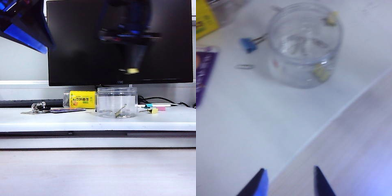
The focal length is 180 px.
* **3D distance between pixel <291, 189> and pixel <297, 69>:** 0.18 metres
* **pixel <290, 14> depth from viewpoint:** 0.34 metres
* **relative depth pixel <249, 8> wrt pixel <297, 69>:** 0.06 metres
* **direct distance pixel <312, 104>–pixel <249, 8>:** 0.23 metres
* **distance camera to pixel <312, 104>:** 0.27 metres
* **pixel <370, 169> depth from viewpoint:** 0.28 metres
* **pixel <302, 131> depth value:** 0.25 metres
